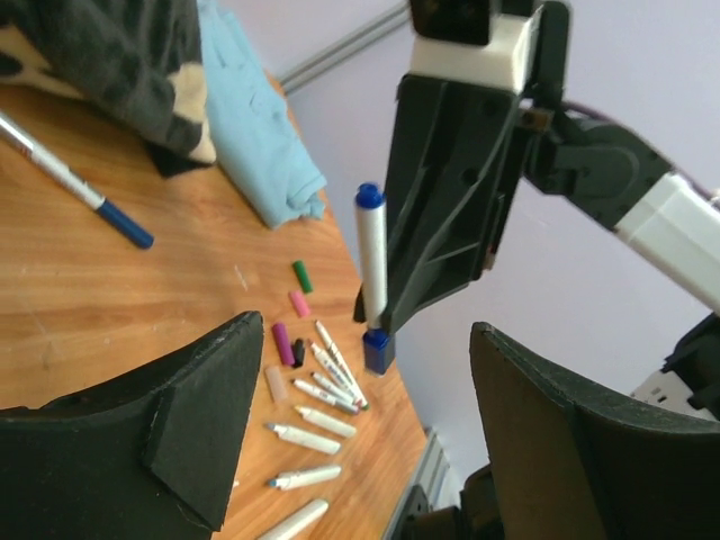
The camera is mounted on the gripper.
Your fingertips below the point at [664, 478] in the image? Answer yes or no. No
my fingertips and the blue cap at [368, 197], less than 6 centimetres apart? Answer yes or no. Yes
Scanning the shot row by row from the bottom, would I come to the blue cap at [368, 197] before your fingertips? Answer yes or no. No
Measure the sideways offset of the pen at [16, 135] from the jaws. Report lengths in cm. 20.2 centimetres left
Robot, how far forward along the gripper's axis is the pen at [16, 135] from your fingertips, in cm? 13.3 centimetres
